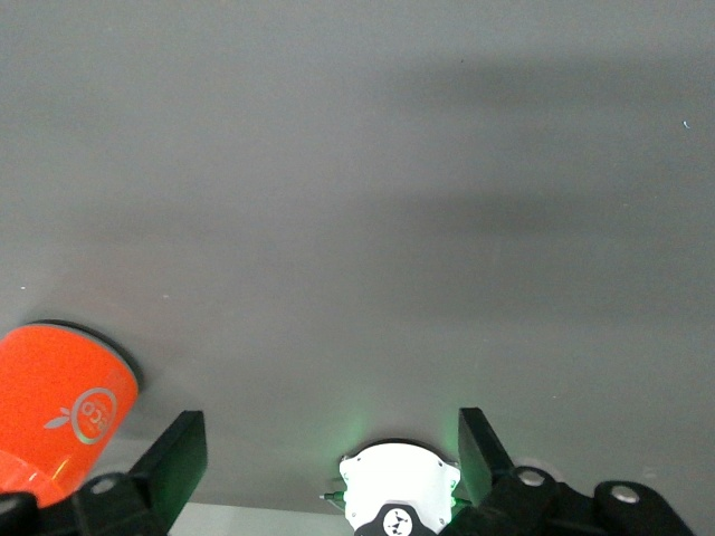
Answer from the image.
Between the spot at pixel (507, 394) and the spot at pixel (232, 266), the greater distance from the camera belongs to the spot at pixel (507, 394).
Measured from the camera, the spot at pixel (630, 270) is 43.5 centimeters away.
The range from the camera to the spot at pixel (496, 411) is 58.3 centimeters.
